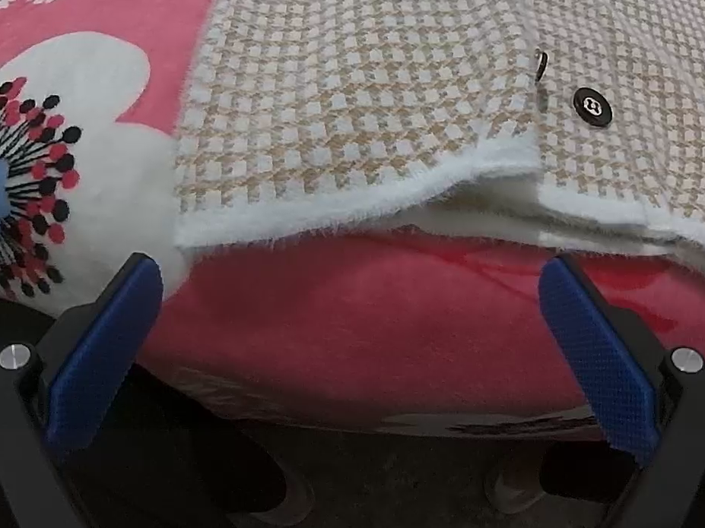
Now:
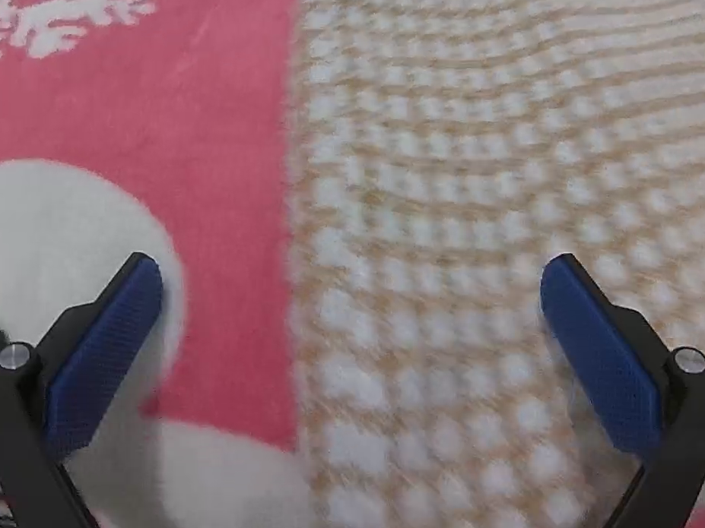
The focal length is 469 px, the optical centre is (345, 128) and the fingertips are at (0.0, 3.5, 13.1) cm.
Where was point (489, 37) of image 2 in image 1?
out of view
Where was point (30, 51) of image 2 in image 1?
out of view
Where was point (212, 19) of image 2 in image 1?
out of view
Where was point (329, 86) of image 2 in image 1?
out of view
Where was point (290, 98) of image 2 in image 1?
[211, 3]
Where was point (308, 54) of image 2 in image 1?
out of view
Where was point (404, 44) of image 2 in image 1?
out of view
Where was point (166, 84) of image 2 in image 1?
[155, 2]
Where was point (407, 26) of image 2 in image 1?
out of view
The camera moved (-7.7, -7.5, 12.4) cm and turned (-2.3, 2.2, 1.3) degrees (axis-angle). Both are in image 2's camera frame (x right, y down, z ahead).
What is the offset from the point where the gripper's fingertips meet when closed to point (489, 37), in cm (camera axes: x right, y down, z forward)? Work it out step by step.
In image 1: out of view, so can't triangulate
Depth ≈ 16.2 cm
Right of the camera ≈ 5.2 cm
Down from the camera ≈ -3.3 cm
From the fingertips = (right, down, depth) - fingertips = (5.2, -3.3, 16.2) - (0.0, 3.5, 13.1) = (5.2, -6.8, 3.1) cm
Is that point where the fingertips would close? no
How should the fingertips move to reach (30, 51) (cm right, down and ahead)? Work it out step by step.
In image 1: out of view, so can't triangulate
Depth ≈ 14.7 cm
Right of the camera ≈ -12.0 cm
Down from the camera ≈ -2.9 cm
From the fingertips = (right, down, depth) - fingertips = (-12.0, -2.9, 14.7) - (0.0, 3.5, 13.1) = (-12.0, -6.4, 1.6) cm
Is that point where the fingertips would close? no
